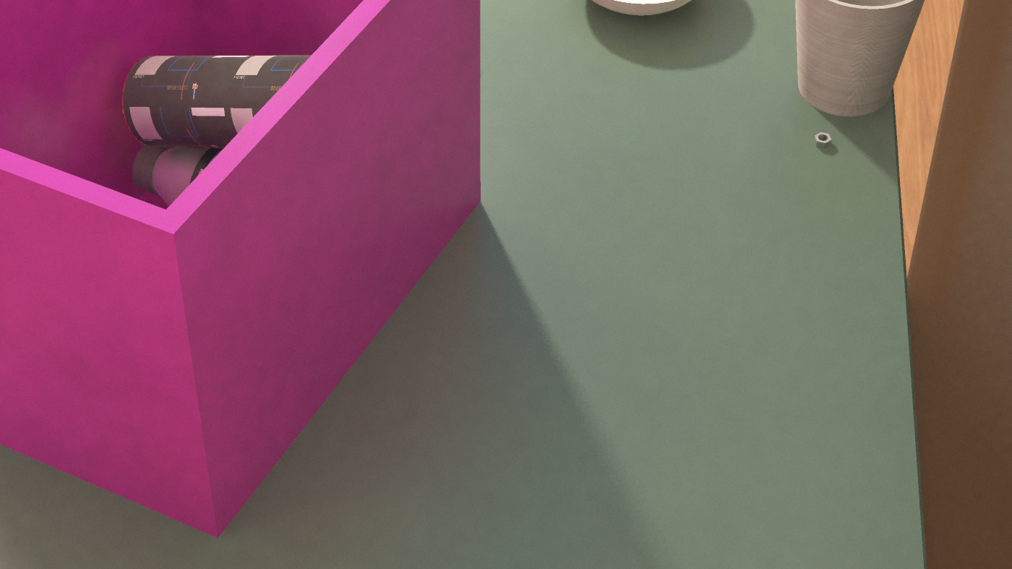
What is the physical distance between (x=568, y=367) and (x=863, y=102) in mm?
300

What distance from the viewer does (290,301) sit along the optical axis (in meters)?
1.053

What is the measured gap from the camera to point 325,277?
1083 mm

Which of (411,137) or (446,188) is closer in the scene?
(411,137)

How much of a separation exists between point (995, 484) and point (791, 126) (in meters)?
0.423

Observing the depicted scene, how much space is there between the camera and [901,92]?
2.418 meters

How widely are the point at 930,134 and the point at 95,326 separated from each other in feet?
5.086

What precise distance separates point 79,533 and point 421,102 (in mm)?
299

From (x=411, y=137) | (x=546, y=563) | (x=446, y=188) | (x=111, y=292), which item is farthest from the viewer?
(x=446, y=188)

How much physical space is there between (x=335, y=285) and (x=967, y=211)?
872mm

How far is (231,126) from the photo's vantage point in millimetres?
1129

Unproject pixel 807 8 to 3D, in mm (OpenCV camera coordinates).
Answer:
(190, -174, 1271)

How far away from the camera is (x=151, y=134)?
1.166 m

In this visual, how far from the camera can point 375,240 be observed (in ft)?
3.700

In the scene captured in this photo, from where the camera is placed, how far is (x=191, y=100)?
1.138 meters

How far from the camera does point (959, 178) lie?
73.31 inches

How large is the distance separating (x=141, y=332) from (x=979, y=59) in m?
1.042

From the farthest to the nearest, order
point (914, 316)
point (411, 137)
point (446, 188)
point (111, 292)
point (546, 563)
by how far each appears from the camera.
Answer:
1. point (914, 316)
2. point (446, 188)
3. point (411, 137)
4. point (546, 563)
5. point (111, 292)

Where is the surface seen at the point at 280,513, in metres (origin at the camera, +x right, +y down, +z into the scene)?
(-0.120, 0.123, 1.080)

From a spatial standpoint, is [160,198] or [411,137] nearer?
[411,137]

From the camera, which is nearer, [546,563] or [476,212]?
[546,563]

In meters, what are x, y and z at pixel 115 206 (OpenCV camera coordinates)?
(-0.179, -0.036, 0.927)

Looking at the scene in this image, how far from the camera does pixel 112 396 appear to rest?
102.6cm
